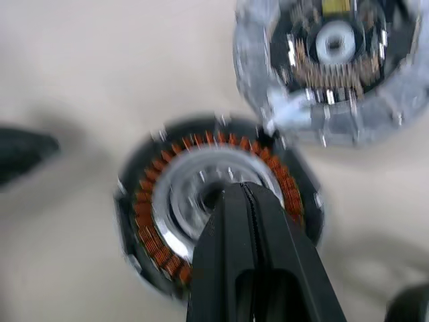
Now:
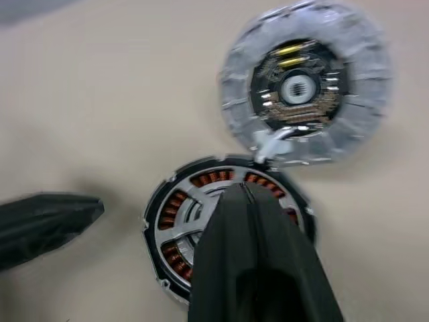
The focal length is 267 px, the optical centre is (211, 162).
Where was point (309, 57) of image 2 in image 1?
[360, 0]
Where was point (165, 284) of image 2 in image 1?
[135, 265]
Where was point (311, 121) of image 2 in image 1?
[342, 88]
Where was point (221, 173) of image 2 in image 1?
[220, 137]
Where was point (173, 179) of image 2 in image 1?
[164, 139]
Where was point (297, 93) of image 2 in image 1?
[334, 49]
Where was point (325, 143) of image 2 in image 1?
[354, 121]
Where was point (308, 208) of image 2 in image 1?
[316, 197]
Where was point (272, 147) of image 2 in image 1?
[287, 117]
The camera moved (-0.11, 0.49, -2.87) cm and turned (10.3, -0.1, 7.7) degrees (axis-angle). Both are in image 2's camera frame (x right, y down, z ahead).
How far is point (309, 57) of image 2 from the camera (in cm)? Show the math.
In image 1: (360, 0)
Lens distortion: small
Without the rotation = (360, 0) rotated by (-10.3, 0.1, -7.7) degrees = (329, 43)
Disparity in x = 329 - 309 = 20 px
Pixels from centre = 329 - 211 = 118 px
Depth = (focal length * move right - pixels from centre * move ahead) / disparity = (267 * (-0.11) - 118 * (-2.87)) / 20 = (-29.37 - (-338.66)) / 20 = 309.29 / 20 = 15.5 cm
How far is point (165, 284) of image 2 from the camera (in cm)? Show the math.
In image 1: (135, 265)
Lens distortion: small
Without the rotation = (135, 265) rotated by (-10.3, 0.1, -7.7) degrees = (147, 335)
Disparity in y = 335 - 284 = 51 px
Pixels from centre = 335 - 162 = 173 px
Depth = (focal length * move down - pixels from centre * move ahead) / disparity = (267 * 0.49 - 173 * (-2.87)) / 51 = (130.83 - (-496.51)) / 51 = 627.34 / 51 = 12.3 cm
